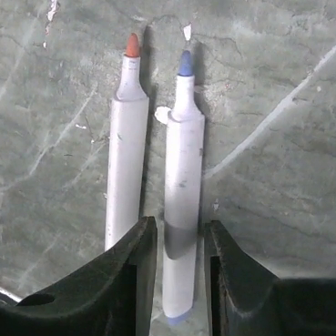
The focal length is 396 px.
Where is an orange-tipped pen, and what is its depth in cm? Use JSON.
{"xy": [125, 146], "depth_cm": 14.0}
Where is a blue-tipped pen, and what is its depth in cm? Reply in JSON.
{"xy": [184, 156], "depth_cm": 13.5}
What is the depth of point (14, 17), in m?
0.14
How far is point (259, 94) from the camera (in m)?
0.12
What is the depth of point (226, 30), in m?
0.12
